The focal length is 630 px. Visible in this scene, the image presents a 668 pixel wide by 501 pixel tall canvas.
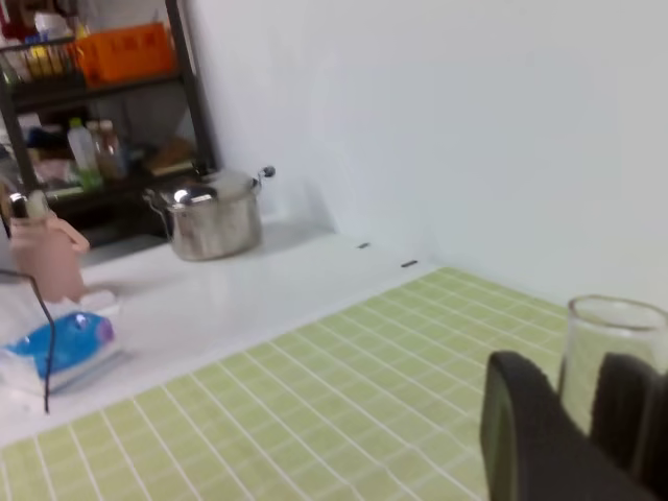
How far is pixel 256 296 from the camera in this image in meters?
1.10

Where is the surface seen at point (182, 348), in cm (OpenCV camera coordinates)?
(-20.8, 11.8, 93.8)

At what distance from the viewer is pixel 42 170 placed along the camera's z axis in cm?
184.0

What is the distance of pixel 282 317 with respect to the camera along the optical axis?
997 mm

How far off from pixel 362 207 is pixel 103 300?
52.1 cm

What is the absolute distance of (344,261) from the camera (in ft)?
3.97

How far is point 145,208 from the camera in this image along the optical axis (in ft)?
6.58

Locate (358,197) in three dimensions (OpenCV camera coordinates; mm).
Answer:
(71, -141, 1273)

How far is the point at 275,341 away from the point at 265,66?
0.79 meters

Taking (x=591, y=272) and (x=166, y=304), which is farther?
(x=166, y=304)

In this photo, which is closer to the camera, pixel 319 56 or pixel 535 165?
pixel 535 165

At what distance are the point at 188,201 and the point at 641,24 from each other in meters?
0.89

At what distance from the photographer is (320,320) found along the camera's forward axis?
945 mm

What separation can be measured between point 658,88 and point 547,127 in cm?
16.0

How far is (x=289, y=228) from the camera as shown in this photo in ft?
4.82

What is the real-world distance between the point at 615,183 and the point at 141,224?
1.56 meters

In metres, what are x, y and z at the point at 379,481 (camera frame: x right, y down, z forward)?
(0.053, 0.200, 0.596)

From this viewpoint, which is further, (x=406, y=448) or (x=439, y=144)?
(x=439, y=144)

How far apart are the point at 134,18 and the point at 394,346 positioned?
5.433ft

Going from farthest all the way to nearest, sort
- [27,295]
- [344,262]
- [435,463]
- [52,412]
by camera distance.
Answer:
[344,262] > [27,295] > [52,412] > [435,463]

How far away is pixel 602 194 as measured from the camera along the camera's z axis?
777 mm

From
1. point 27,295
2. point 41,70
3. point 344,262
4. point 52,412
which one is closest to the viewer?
point 52,412

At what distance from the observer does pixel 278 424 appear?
0.71 metres
